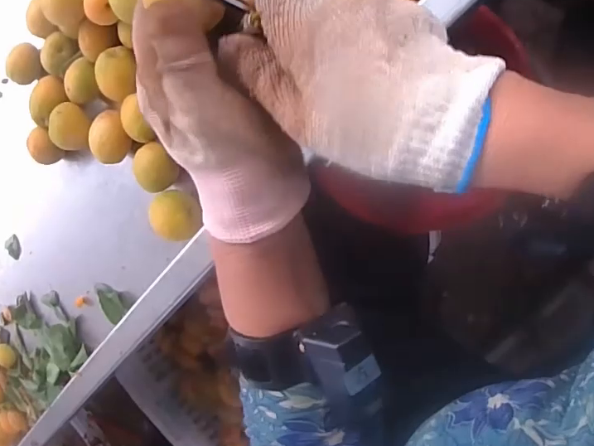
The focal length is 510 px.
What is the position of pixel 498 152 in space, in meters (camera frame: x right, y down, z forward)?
(0.083, -0.028, 0.199)

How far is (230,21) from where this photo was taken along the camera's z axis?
23.3 cm

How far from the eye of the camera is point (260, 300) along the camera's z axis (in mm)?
272

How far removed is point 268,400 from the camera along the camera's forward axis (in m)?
0.291

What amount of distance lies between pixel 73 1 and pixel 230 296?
0.921 ft

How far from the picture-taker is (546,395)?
0.835ft

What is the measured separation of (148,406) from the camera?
73.1cm

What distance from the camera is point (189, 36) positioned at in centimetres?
22.0

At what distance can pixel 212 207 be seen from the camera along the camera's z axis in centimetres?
25.4

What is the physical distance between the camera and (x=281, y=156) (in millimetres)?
252

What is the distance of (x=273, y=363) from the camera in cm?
27.9

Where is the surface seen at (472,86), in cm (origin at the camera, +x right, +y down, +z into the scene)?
(7.3, -5.7, 20.1)

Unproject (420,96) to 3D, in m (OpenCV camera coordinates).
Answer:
(0.051, -0.052, 0.202)
